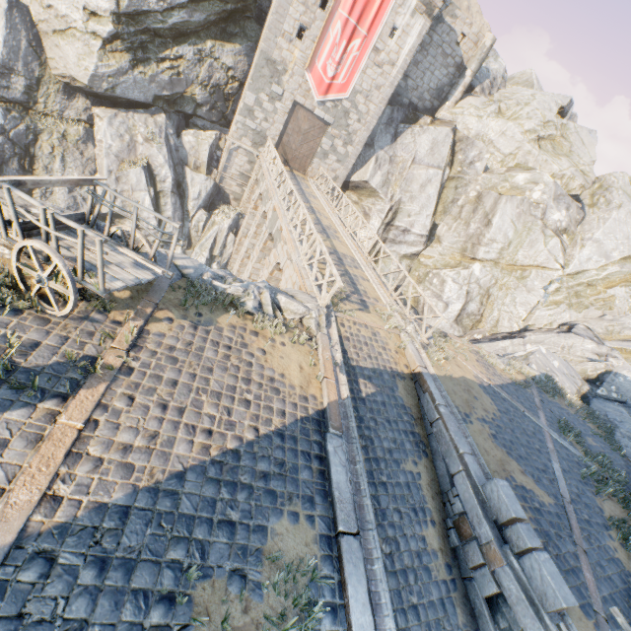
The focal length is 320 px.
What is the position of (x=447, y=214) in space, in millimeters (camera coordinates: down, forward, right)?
(-8543, 26672, 11127)

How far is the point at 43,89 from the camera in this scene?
58.6ft

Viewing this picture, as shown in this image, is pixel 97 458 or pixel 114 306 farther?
pixel 114 306

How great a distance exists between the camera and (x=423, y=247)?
86.9 feet

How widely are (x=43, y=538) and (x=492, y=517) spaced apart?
7421mm

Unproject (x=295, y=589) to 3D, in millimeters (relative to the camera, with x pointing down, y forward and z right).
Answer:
(3413, 3936, -252)

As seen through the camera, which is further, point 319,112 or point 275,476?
point 319,112

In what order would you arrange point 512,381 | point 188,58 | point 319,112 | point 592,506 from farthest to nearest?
point 319,112
point 188,58
point 512,381
point 592,506

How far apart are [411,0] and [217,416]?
26.3 m

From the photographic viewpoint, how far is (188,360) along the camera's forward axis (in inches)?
228

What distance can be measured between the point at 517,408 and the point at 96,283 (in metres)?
13.0

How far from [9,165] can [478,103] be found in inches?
1276

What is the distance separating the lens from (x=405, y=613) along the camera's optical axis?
5.46 meters

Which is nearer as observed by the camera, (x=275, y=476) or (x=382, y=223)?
(x=275, y=476)

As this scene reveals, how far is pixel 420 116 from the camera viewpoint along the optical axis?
25.8 m

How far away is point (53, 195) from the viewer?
1844 cm

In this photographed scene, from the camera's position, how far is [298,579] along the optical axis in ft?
12.8

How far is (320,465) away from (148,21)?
23949 millimetres

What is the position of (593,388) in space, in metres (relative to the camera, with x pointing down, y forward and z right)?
(3.89, 16.70, 14.69)

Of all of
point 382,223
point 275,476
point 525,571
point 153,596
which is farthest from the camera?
point 382,223

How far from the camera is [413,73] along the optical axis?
80.0 feet

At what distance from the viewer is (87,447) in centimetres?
399

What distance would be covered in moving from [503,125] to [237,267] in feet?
77.8
